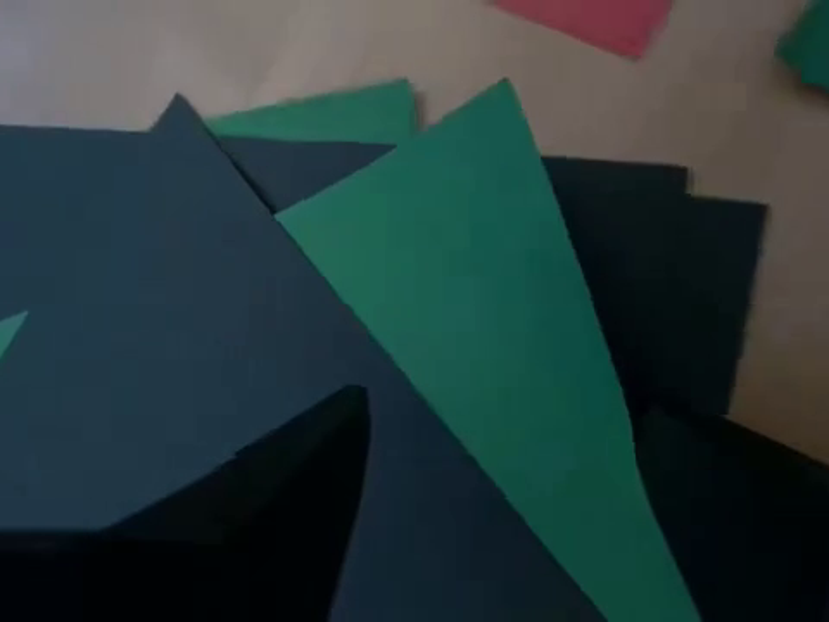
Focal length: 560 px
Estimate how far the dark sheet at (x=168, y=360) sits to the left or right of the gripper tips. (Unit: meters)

0.095m left

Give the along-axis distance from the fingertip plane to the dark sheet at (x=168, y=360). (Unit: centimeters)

5.9cm

